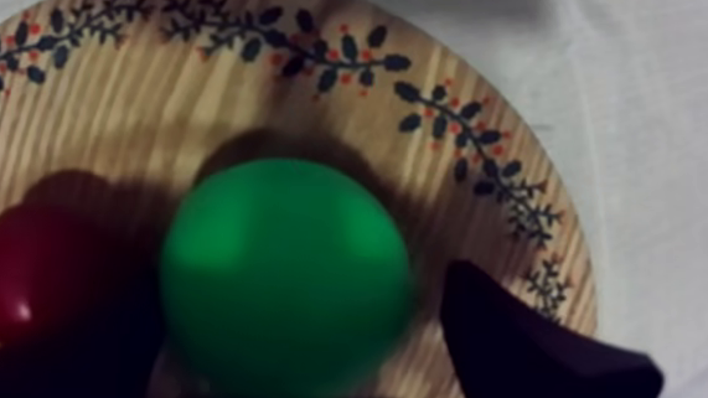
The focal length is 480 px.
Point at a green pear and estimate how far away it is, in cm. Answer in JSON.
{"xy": [287, 273], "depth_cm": 10.0}
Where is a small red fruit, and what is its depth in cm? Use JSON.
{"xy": [29, 273], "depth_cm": 10.1}
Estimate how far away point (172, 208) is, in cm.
13.5
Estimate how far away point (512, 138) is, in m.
0.140
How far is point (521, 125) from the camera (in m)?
0.140
